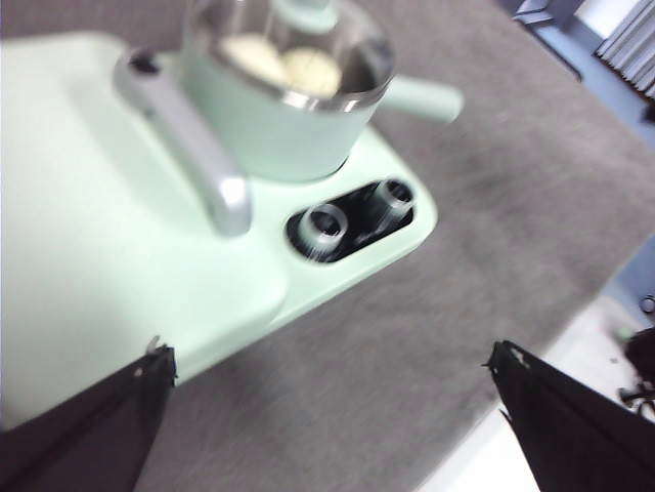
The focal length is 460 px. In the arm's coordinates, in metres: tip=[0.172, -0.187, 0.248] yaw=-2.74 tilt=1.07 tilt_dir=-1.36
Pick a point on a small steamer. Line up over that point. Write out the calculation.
Small steamer: pixel (282, 112)
Spot straight below the gripper: below the picture
Error right in the picture ≈ -0.012 m
Error up in the picture ≈ 0.207 m
Picture right, in the arm's axes = (cos(yaw), sin(yaw)) = (cos(-2.74), sin(-2.74)) = (-0.920, -0.391)
Picture up, in the arm's axes = (-sin(yaw), cos(yaw)) = (0.391, -0.920)
Move = error right · picture right + error up · picture up = -0.012 · (-0.920, -0.391) + 0.207 · (0.391, -0.920) = (0.092, -0.186) m
Goal = tip + move = (0.172, -0.187) + (0.092, -0.186) = (0.264, -0.373) m
Distance to move = √(0.092² + (-0.186)²) = 0.208 m
Lined up already (within 0.02 m)? 0.208 ≥ 0.02, so no
